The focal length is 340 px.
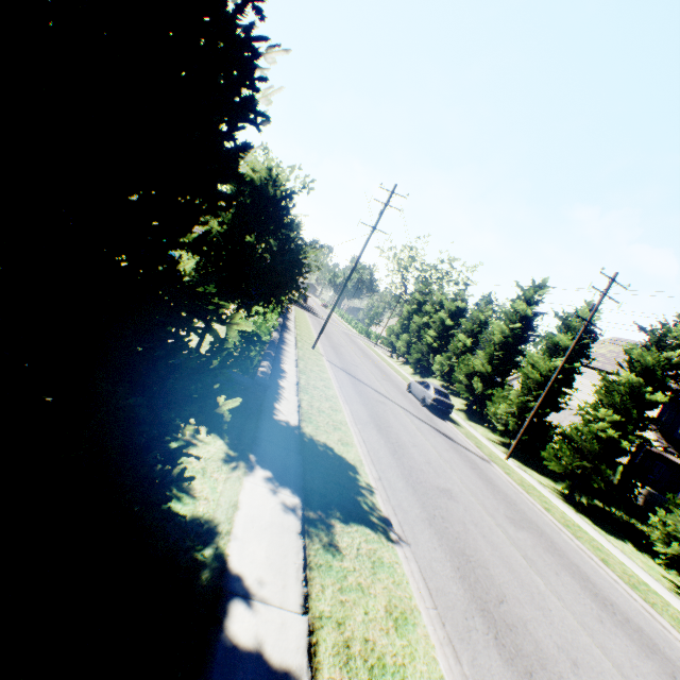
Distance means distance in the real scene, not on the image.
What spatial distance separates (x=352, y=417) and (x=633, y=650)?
916cm

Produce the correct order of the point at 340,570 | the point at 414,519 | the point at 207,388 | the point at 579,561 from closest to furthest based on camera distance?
1. the point at 207,388
2. the point at 340,570
3. the point at 414,519
4. the point at 579,561

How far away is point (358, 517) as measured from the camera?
267 inches

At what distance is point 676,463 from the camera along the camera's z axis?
899 inches

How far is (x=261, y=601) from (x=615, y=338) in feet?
128

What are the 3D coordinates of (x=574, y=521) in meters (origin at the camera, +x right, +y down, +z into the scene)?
(9.88, 7.64, 14.34)

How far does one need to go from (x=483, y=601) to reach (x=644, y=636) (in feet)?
17.5

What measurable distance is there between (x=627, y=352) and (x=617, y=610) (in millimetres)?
12972

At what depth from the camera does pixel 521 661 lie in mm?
5414

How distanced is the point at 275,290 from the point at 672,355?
1906 cm

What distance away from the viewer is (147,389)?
10.4 ft

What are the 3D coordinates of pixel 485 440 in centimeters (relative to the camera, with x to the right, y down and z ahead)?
(954, 660, 2236)

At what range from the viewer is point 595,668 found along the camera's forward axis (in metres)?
6.11

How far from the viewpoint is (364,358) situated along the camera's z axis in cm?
3359

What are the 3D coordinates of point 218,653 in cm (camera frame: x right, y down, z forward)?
(-121, 311, 337)

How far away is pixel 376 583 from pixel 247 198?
28.0 feet

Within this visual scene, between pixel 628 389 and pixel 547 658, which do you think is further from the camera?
pixel 628 389

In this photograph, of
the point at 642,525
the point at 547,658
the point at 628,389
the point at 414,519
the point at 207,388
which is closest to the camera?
the point at 207,388

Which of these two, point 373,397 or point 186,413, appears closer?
point 186,413

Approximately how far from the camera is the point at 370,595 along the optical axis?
5.03 meters

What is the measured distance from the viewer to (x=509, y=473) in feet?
55.2

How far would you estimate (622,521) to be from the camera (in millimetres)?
17531

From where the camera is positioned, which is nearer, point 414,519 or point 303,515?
point 303,515
